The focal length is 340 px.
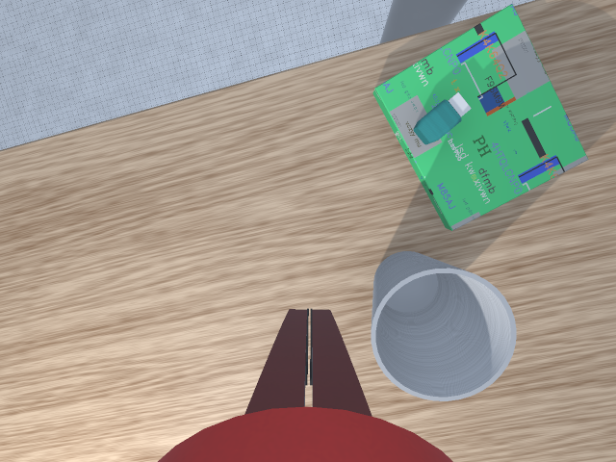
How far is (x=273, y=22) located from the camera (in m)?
1.175

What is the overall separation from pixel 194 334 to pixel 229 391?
70mm

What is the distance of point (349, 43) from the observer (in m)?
1.164

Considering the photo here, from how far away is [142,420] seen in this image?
365 millimetres

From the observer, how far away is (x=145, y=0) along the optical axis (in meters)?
1.201

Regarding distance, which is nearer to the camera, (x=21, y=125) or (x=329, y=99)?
(x=329, y=99)

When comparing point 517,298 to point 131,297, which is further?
point 131,297

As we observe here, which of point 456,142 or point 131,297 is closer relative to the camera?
point 456,142

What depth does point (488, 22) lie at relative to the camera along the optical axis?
0.262m

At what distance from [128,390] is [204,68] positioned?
3.786 feet

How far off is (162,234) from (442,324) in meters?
0.269

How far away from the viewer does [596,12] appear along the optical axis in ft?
0.893

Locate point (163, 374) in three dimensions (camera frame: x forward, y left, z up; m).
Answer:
(0.355, 0.152, -0.151)

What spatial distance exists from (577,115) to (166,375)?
45.3cm

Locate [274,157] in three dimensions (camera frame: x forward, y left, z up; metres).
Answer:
(0.312, 0.030, 0.068)

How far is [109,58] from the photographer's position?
124.2 cm

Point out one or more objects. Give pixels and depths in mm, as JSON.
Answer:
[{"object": "plug", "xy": [441, 119], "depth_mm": 256}, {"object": "box", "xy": [498, 127], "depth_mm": 272}, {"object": "cup", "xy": [439, 327], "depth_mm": 280}]

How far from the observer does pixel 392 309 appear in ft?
1.040
